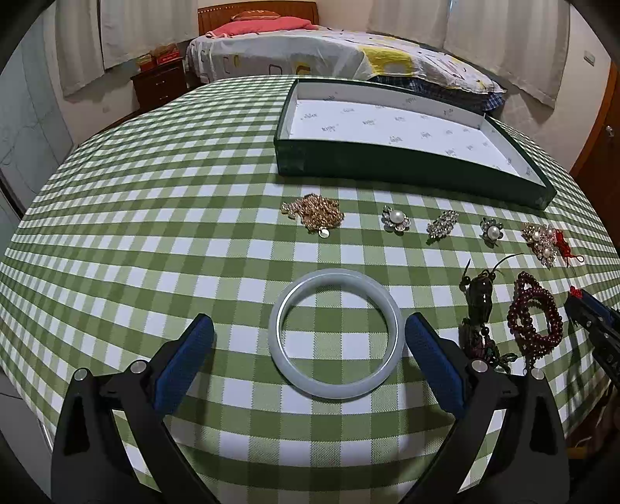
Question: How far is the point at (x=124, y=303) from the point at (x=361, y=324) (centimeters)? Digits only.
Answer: 15

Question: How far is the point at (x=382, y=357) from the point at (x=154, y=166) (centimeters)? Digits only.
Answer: 27

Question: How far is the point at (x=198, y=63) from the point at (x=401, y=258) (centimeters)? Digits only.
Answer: 212

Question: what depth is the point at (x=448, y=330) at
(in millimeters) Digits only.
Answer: 118

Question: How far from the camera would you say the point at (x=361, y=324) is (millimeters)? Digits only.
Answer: 122

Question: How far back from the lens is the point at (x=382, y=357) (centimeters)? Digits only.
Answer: 11

